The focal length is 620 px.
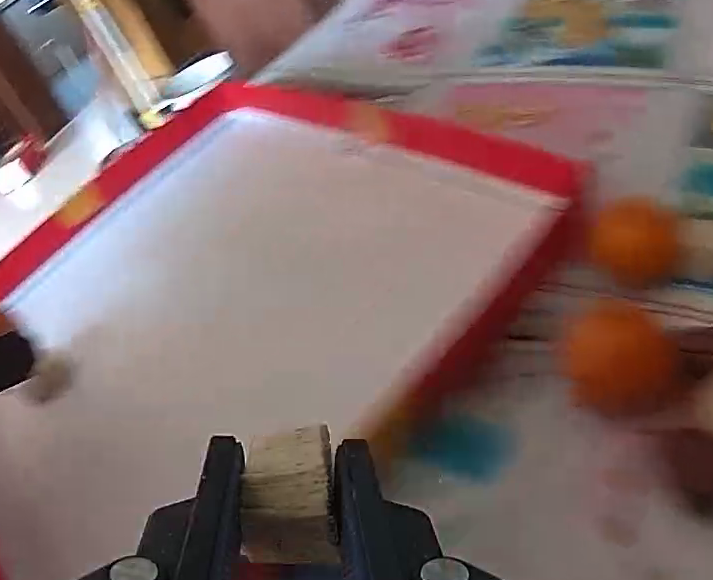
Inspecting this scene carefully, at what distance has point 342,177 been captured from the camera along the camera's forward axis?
309 mm

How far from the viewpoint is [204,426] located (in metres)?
0.227

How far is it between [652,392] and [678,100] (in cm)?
17.8

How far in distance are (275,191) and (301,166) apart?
0.83 inches

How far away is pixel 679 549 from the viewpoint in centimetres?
14.0

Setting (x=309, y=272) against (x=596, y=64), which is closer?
(x=309, y=272)

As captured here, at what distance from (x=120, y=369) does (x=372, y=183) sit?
14.8 centimetres

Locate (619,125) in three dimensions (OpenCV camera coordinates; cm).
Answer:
(12.9, -7.9, 27.3)

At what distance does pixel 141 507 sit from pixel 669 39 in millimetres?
365

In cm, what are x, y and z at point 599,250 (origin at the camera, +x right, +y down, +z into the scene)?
(8.6, -1.4, 20.7)

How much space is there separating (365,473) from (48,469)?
0.190 m

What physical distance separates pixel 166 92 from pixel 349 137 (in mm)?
1846

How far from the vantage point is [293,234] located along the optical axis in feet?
0.958

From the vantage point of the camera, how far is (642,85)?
288 mm

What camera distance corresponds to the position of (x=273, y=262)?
0.925ft

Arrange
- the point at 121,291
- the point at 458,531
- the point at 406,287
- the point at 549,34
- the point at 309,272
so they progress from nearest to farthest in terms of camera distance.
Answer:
the point at 458,531
the point at 406,287
the point at 309,272
the point at 121,291
the point at 549,34

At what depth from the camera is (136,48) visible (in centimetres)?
201.4

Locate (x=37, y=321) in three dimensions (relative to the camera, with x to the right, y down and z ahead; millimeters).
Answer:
(-180, 18, 316)

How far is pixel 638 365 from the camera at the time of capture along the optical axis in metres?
0.161

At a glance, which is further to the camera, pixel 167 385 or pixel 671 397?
pixel 167 385

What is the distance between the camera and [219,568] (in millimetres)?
82

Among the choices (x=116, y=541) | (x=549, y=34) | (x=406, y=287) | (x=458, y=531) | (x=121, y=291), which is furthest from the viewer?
(x=549, y=34)

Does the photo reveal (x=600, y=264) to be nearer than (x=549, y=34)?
Yes
